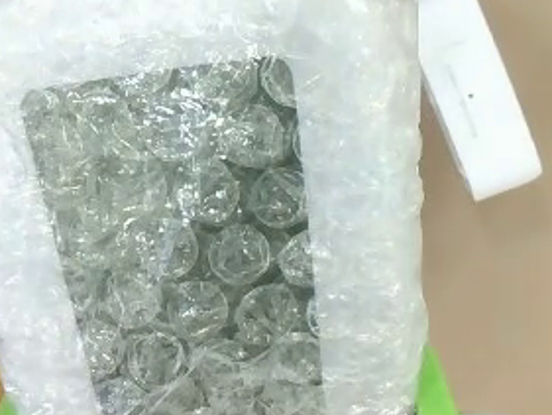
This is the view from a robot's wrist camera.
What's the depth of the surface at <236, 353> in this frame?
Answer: Approximately 0.110 m.
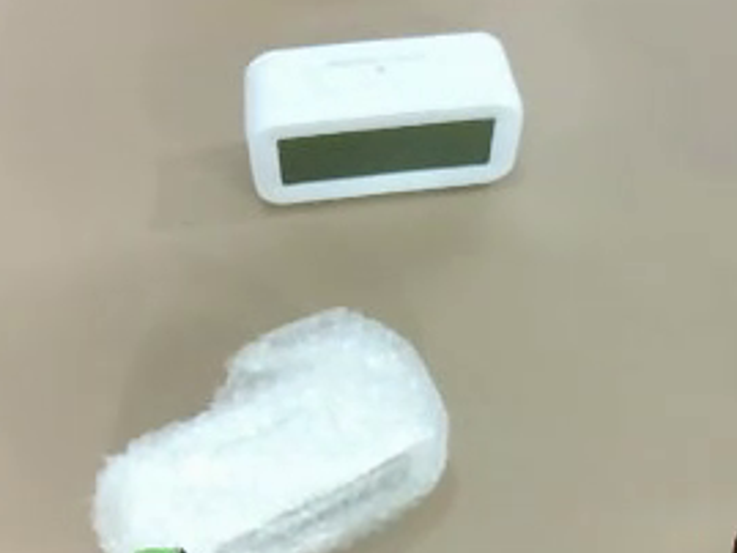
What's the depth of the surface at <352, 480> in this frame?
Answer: Approximately 0.381 m.
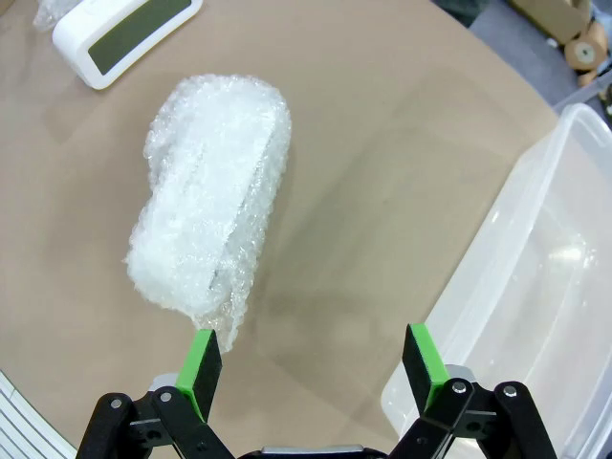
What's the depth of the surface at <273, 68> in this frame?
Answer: Approximately 0.288 m.
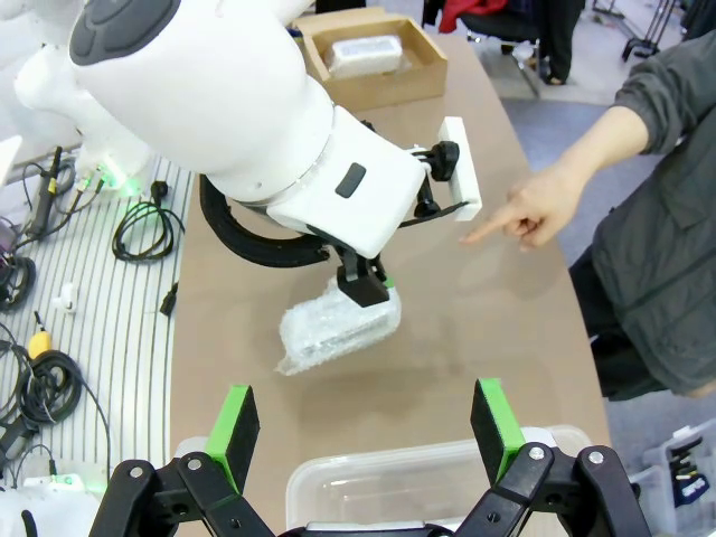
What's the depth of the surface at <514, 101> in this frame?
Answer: Approximately 2.035 m.
